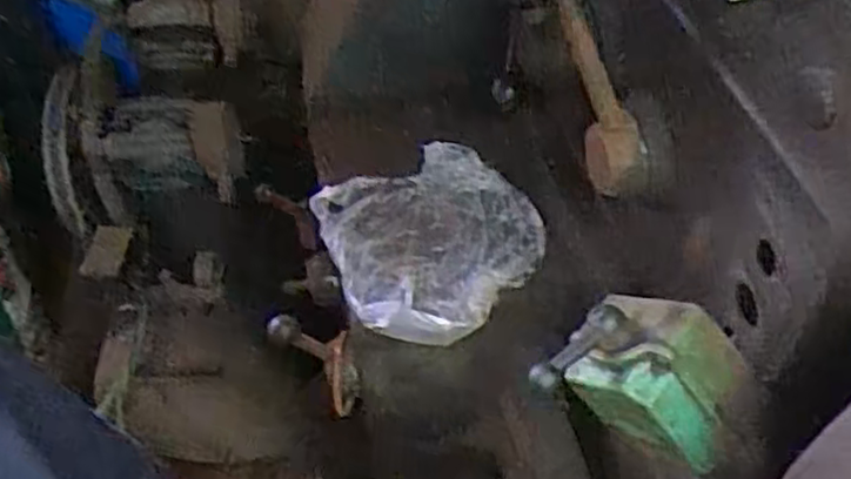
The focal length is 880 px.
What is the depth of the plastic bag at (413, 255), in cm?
87.2
